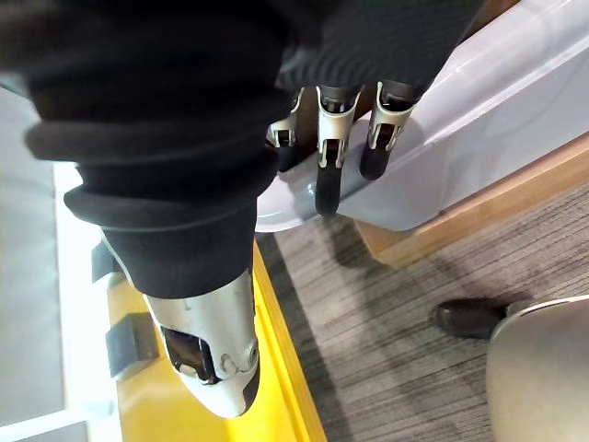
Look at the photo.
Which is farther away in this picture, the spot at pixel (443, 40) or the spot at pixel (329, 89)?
the spot at pixel (329, 89)

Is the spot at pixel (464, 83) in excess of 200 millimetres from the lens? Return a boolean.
false

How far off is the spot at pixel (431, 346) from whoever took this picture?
approximately 528 millimetres

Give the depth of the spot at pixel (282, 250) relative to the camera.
approximately 742 millimetres

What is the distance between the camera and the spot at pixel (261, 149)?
approximately 62 millimetres

